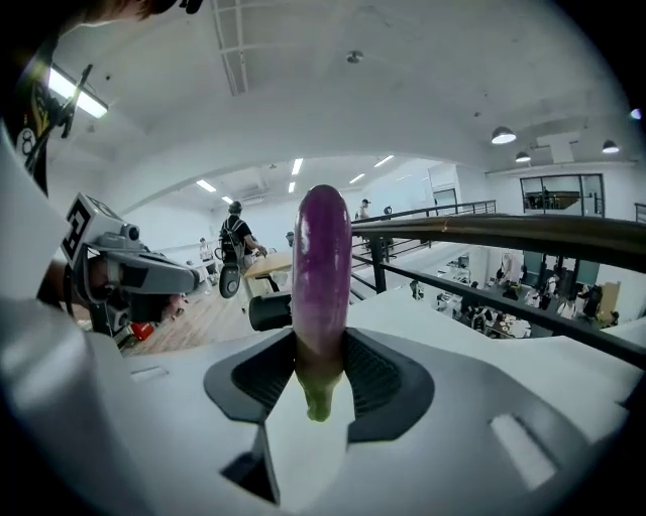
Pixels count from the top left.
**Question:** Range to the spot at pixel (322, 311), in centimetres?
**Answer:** About 9 centimetres.

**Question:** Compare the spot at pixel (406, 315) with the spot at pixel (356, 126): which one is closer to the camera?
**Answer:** Going with the spot at pixel (406, 315).

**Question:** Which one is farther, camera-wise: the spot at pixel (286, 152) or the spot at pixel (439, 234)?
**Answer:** The spot at pixel (286, 152), I'd say.

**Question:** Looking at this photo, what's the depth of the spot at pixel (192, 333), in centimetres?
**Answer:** Looks like 187 centimetres.

